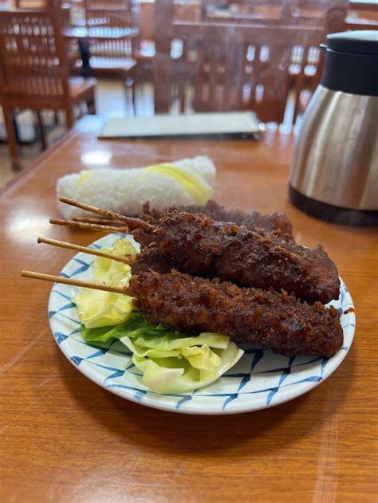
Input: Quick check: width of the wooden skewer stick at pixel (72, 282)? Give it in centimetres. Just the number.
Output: 0.3
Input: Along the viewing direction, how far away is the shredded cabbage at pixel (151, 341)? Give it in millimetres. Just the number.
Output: 311
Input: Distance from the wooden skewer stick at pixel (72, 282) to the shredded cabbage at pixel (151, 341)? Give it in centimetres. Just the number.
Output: 5.4
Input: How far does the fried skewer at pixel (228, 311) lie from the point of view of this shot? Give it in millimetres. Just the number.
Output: 304
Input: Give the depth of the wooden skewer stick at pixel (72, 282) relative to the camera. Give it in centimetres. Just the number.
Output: 31.5
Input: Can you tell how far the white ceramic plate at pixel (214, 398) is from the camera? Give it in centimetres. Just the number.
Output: 27.6
